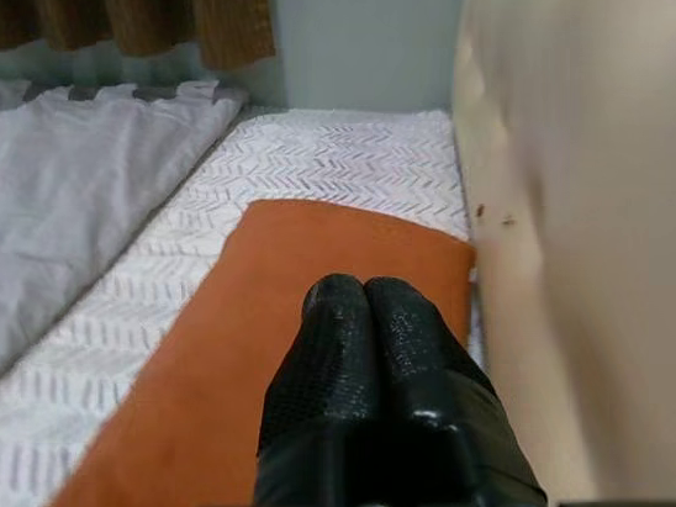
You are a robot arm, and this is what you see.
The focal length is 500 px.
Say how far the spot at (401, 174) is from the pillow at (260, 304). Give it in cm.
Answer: Around 41.0 cm.
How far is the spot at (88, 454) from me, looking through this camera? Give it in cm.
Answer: Around 27.4 cm.
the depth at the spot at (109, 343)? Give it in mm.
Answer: Around 463 mm.
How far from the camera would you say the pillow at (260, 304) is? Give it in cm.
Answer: Around 36.8 cm.
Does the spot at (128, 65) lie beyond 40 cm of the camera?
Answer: Yes.
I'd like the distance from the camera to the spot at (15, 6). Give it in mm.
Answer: Around 837 mm.
